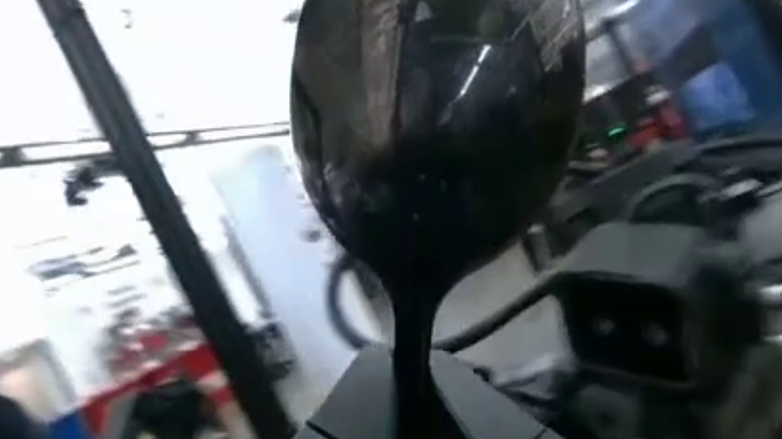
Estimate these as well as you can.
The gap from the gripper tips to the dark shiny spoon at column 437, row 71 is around 2 inches.
